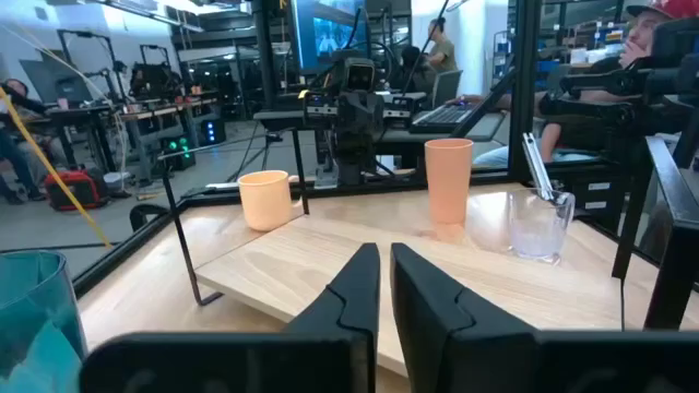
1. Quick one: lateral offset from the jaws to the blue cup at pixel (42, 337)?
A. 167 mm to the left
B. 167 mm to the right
A. 167 mm to the left
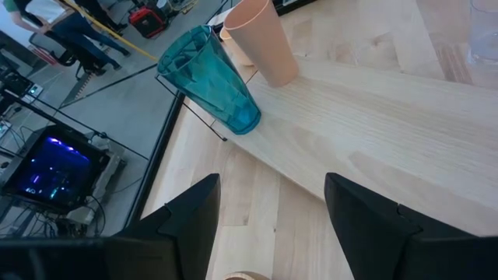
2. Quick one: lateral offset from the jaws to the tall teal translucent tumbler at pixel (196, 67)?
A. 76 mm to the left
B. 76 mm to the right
A. 76 mm to the left
